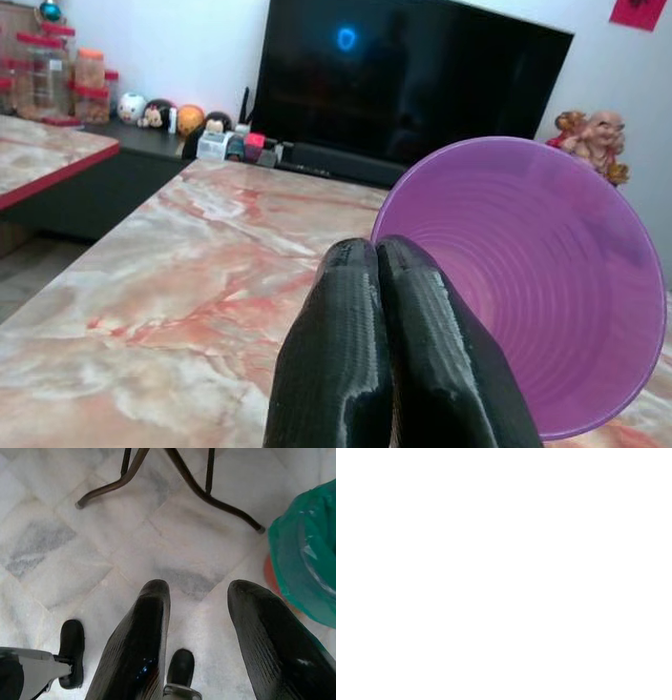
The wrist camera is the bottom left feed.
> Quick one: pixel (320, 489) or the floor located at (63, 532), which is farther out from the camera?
The floor located at (63, 532) is deeper.
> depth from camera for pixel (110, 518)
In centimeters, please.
About 74.3 cm from the camera.
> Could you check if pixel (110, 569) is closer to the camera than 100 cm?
yes
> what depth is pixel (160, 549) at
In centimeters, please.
Its depth is about 71.3 cm.
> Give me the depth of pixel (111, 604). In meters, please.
It's roughly 0.677 m from the lens.
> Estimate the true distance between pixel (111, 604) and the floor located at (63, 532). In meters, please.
roughly 0.309 m
